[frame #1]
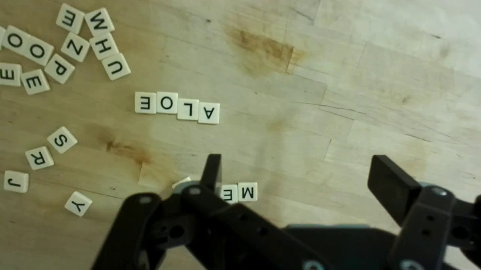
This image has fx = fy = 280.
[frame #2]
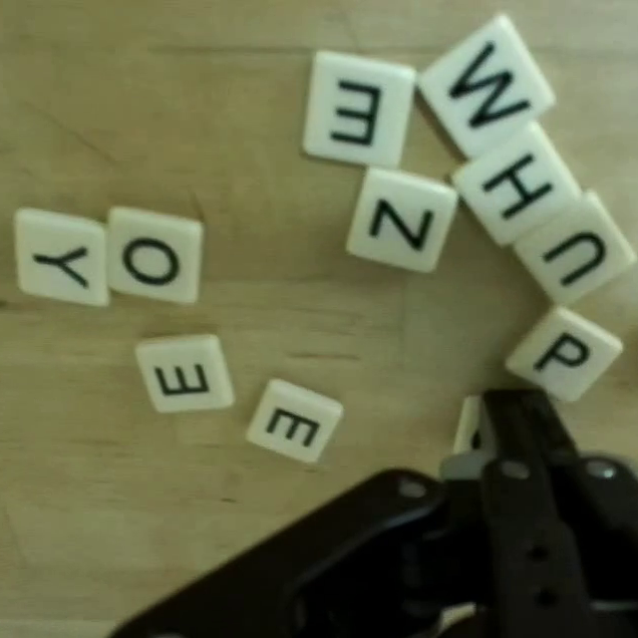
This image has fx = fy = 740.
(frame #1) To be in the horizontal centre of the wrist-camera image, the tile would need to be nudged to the right.
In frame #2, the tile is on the right.
